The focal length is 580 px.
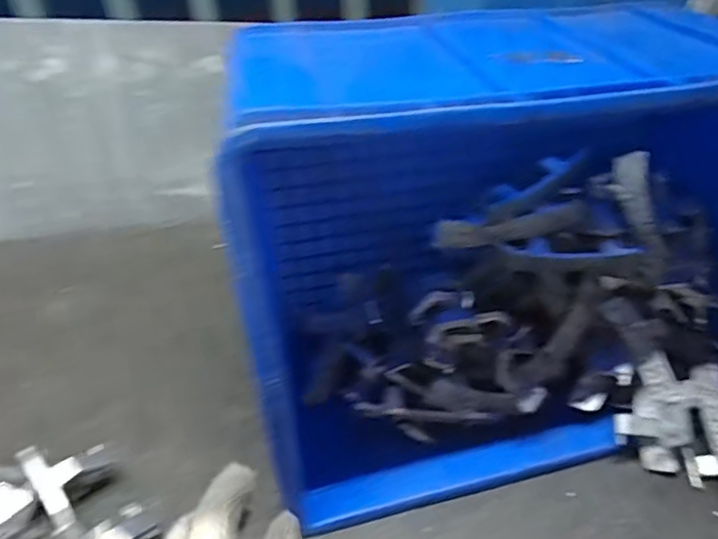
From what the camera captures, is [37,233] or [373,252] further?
[37,233]

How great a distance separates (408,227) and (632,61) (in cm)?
34.1

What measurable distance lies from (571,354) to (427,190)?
0.26 meters

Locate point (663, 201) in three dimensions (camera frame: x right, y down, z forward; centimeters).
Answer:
(35.9, -8.0, 63.9)

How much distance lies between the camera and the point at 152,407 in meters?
0.72

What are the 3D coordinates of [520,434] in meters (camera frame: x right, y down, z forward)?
(0.181, 0.182, 0.637)

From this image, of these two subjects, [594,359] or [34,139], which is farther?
[34,139]

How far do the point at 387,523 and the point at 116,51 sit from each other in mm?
735

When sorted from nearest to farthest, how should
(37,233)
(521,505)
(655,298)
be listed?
(521,505) → (655,298) → (37,233)

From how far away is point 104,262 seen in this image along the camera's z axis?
0.95 m

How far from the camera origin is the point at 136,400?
0.73 meters

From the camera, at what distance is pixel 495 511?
580 millimetres

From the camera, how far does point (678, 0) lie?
95.9 cm

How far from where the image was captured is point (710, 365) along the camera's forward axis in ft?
2.01

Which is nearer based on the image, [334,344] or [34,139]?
[334,344]

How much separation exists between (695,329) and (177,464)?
1.918ft

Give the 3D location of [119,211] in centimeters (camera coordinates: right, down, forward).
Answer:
(-39.2, -10.0, 100.8)

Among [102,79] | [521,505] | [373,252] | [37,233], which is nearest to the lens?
[521,505]

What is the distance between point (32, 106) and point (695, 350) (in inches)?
37.88

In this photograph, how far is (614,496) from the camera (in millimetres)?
577

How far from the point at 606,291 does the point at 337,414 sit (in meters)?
0.33

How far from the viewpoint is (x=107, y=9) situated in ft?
2.83

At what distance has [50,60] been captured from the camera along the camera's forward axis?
2.835ft
